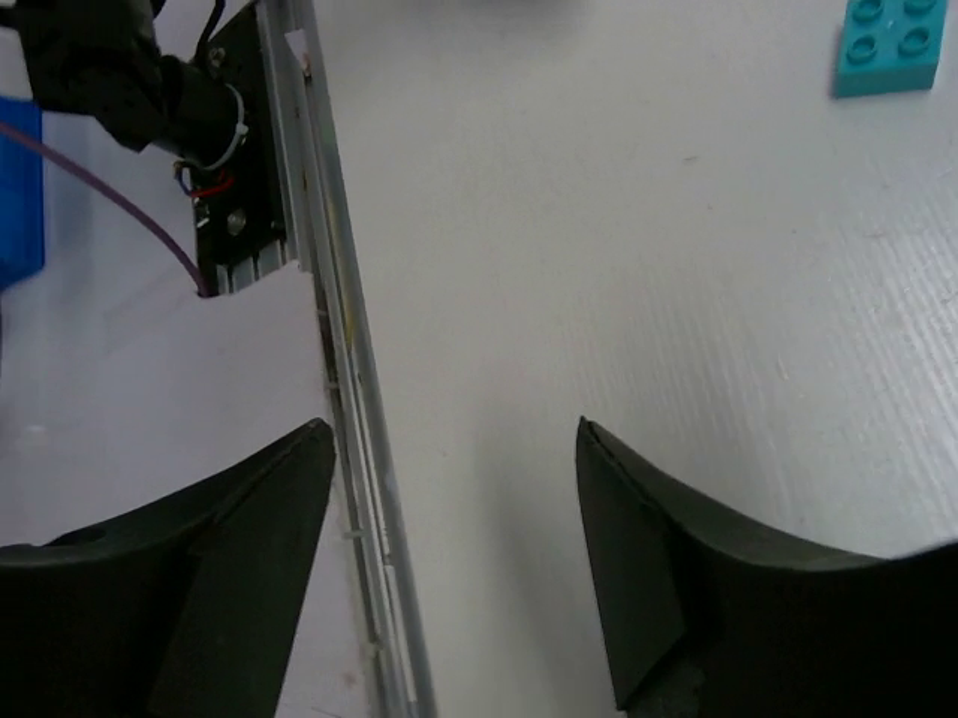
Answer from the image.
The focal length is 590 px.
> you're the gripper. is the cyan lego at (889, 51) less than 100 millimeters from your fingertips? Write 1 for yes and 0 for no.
0
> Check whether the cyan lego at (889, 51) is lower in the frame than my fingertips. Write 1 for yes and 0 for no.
0
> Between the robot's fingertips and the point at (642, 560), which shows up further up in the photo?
the robot's fingertips
